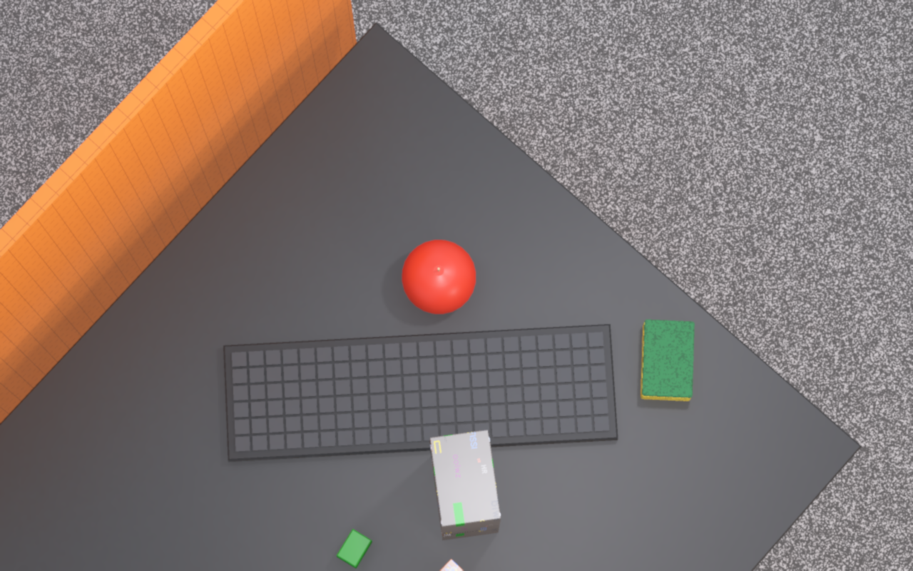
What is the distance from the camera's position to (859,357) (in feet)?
12.148

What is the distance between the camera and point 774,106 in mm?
3768

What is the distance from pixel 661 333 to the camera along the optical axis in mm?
2957

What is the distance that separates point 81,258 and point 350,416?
0.347 m

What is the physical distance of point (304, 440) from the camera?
2.949 metres

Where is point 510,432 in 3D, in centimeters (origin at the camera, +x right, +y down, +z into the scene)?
(6.0, 16.3, 295.1)

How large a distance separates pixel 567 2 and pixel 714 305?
0.483 metres

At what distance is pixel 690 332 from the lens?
2.957m

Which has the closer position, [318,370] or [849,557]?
[318,370]

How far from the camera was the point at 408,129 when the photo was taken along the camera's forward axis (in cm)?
303.1

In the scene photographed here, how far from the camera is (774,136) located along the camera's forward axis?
376.0cm

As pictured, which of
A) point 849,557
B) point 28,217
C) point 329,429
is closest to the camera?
point 28,217

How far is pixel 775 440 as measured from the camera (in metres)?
2.967

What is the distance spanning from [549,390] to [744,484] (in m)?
0.241

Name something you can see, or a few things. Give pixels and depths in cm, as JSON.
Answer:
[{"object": "box", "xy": [465, 484], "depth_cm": 279.0}, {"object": "sponge", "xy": [667, 360], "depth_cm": 295.1}]

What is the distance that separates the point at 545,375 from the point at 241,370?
1.111 feet

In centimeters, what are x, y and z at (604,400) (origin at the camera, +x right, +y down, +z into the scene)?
(16.5, 12.8, 295.7)

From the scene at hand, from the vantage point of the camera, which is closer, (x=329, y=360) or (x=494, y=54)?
(x=329, y=360)
